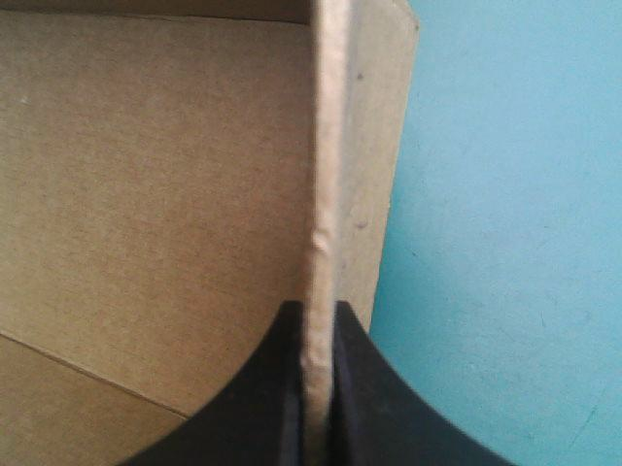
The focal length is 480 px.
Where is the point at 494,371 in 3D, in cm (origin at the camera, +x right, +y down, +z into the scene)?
(10.6, 9.3, 28.0)

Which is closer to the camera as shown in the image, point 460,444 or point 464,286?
point 460,444

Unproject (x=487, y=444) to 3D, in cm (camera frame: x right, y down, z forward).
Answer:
(10.2, 13.4, 27.8)

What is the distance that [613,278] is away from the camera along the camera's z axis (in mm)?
273

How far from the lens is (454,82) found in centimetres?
30.2

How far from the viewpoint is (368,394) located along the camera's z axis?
0.078m

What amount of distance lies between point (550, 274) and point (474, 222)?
1.99 inches

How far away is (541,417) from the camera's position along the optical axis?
0.273 meters

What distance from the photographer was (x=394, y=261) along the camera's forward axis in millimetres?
296

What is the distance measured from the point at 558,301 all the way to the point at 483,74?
14.3 centimetres

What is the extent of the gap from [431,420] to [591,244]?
0.251 meters

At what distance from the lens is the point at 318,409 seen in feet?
0.310

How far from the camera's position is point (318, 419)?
0.311 ft

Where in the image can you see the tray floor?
[147,175]

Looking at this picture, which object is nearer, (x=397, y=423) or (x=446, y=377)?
(x=397, y=423)

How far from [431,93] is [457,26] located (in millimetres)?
45

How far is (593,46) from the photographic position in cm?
28.9

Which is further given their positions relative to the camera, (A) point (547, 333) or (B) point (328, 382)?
(A) point (547, 333)
